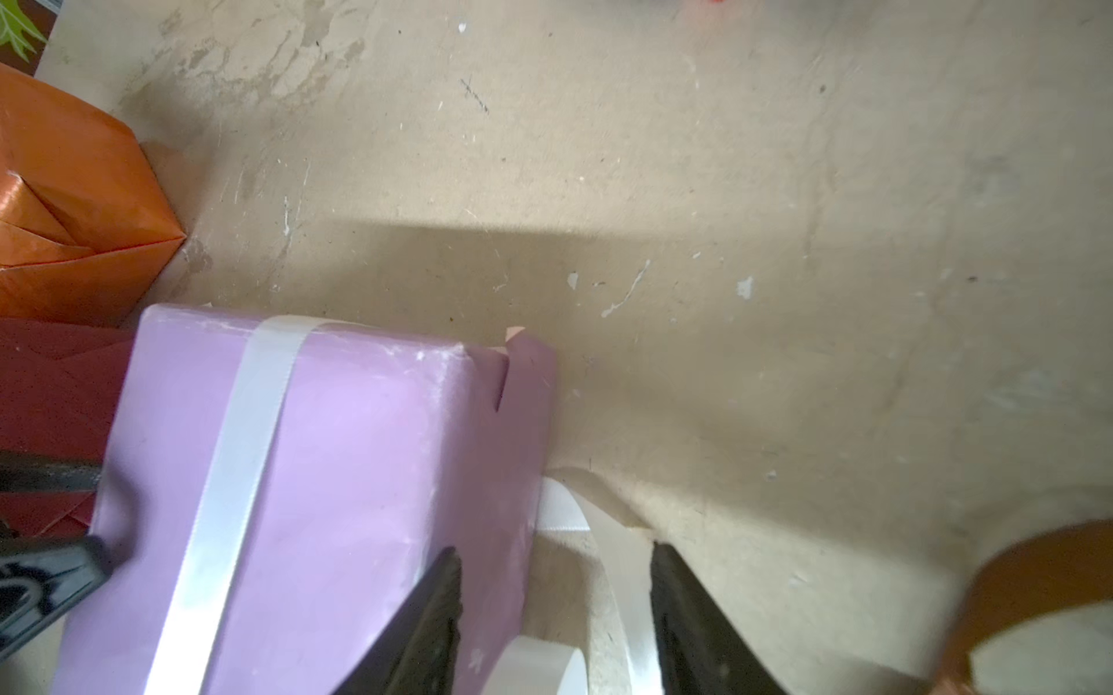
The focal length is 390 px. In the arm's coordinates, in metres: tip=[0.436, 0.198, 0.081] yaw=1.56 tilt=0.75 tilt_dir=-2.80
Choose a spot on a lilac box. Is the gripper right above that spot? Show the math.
Lilac box: pixel (407, 461)
Spot straight below the gripper: (604, 522)
Offset right in the picture ~ -0.034 m
Offset up in the picture ~ 0.024 m
Picture right, in the arm's axes = (cos(yaw), sin(yaw)) = (cos(1.56), sin(1.56)) = (0.011, 1.000)
Picture up, in the arm's axes = (-sin(yaw), cos(yaw)) = (-1.000, 0.011)
Move = offset right * picture right + offset up * picture up = -0.034 * (0.011, 1.000) + 0.024 * (-1.000, 0.011) = (-0.024, -0.034) m
New position = tip + move = (0.436, 0.198) + (-0.024, -0.034) = (0.412, 0.164) m
Distance to move = sqrt((-0.024)**2 + (-0.034)**2) = 0.042 m
Lined up (within 0.02 m)? 0.042 >= 0.02, so no
